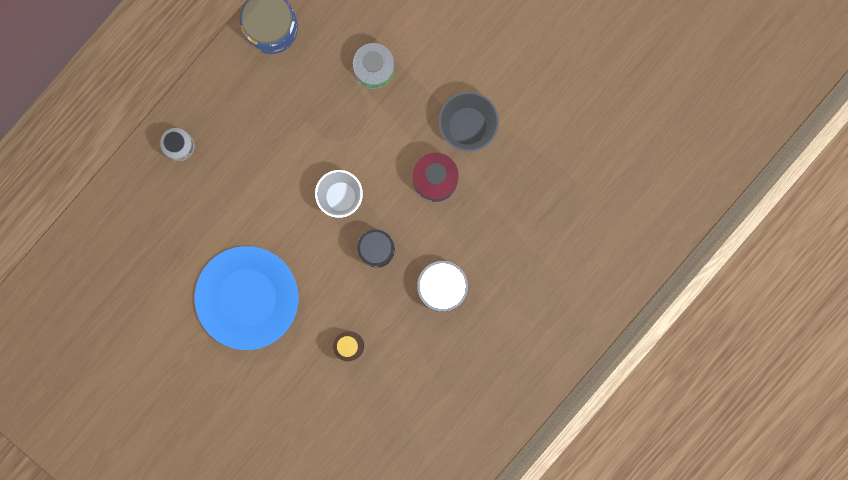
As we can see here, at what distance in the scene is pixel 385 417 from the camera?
4.371 metres

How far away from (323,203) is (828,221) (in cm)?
117.3

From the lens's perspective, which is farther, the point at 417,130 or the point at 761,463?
the point at 761,463

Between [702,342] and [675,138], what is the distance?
81.6 cm

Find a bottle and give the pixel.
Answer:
[373, 65]

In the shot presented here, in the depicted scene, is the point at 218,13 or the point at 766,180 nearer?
the point at 766,180

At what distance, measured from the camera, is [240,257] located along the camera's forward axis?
4.366m

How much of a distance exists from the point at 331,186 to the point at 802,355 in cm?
112.7

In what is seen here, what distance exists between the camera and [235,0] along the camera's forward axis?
5138mm

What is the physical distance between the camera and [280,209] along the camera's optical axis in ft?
14.370

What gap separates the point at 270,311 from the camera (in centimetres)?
437.2

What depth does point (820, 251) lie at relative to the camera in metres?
5.126

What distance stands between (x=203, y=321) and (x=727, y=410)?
3.795 ft

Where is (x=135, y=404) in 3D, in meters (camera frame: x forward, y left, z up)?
(4.372, 0.430, -0.245)

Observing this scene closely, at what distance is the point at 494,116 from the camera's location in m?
4.297

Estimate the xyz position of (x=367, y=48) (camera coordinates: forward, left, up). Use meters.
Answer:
(4.290, 0.083, 0.280)

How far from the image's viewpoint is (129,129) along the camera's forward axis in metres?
5.132
